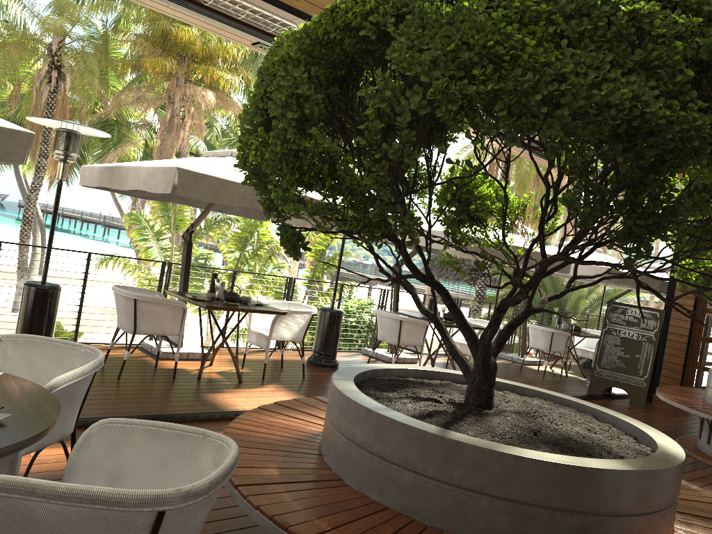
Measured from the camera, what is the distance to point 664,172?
1577mm

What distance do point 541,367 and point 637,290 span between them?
30.9ft

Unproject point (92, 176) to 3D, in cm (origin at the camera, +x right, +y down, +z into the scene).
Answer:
(-261, -78, 612)

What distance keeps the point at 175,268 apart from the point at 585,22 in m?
12.3

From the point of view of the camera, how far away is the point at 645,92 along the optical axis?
154 centimetres

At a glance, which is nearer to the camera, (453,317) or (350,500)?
(350,500)

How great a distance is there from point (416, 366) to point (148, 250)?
10493 mm

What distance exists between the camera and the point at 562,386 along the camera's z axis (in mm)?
9286

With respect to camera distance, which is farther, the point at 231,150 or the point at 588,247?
the point at 588,247

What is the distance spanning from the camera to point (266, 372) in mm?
6763

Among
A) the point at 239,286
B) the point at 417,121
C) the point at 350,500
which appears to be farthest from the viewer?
the point at 239,286

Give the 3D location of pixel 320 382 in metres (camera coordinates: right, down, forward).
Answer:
(-0.38, 1.39, 6.74)

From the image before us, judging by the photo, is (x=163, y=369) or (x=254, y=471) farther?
(x=163, y=369)

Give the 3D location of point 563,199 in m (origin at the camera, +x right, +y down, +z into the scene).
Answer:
(0.56, -0.15, 1.66)

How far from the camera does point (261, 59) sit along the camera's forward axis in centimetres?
1664

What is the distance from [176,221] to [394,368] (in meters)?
10.6

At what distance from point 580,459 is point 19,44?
20891 mm

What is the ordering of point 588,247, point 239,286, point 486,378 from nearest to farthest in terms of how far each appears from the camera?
point 486,378
point 588,247
point 239,286

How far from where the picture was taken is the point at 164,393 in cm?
524

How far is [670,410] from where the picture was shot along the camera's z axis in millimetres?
8752

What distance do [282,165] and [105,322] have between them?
19355 mm

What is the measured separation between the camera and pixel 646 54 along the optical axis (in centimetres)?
160

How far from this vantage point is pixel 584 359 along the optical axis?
11489mm
